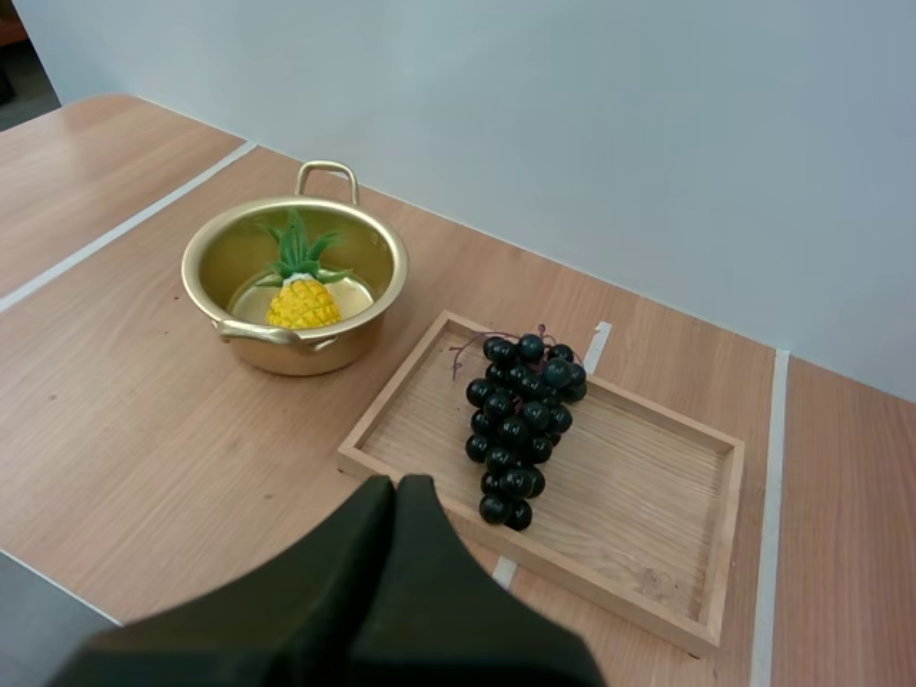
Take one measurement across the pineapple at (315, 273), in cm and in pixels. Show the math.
Actual size ≈ 6.4 cm
Edge pixels: (268, 266), (343, 278)
Size in pixels = √((343 - 268)² + (278 - 266)²) = 76 px
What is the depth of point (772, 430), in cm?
46.2
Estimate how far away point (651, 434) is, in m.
0.432
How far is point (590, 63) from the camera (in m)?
0.434
